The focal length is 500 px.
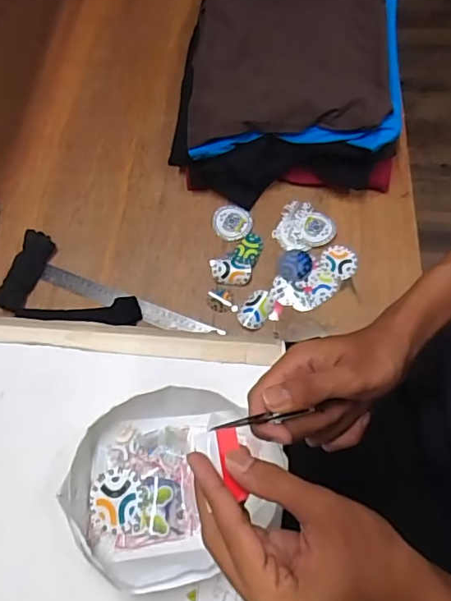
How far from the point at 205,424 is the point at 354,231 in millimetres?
396

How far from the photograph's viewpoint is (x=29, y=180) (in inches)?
33.69

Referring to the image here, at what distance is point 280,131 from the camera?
0.73 meters

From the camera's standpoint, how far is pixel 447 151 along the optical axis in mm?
1678

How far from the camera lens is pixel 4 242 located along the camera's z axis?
833mm

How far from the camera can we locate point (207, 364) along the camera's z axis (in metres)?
0.56

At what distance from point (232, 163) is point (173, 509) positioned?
19.40 inches

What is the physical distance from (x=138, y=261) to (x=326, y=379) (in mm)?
489

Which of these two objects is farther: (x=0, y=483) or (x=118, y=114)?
(x=118, y=114)

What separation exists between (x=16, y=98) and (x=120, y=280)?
0.46 m

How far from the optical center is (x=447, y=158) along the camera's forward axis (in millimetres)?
1672

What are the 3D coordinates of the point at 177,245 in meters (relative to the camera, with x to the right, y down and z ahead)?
(-0.076, -0.090, 0.792)

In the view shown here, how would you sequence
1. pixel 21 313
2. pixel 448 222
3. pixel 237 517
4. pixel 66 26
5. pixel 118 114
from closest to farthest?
1. pixel 237 517
2. pixel 21 313
3. pixel 118 114
4. pixel 66 26
5. pixel 448 222

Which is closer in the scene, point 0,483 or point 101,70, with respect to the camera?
point 0,483

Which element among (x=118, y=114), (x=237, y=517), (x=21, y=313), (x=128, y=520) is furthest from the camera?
(x=118, y=114)

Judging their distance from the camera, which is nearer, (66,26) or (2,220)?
(2,220)

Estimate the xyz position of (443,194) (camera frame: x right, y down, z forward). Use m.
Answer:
(0.734, -0.361, 1.635)

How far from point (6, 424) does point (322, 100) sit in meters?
0.61

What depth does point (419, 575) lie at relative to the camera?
305mm

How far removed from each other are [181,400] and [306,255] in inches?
12.77

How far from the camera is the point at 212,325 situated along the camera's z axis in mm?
750

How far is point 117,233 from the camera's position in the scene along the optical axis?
806mm

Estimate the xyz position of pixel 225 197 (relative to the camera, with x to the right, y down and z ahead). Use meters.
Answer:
(0.000, -0.172, 0.809)
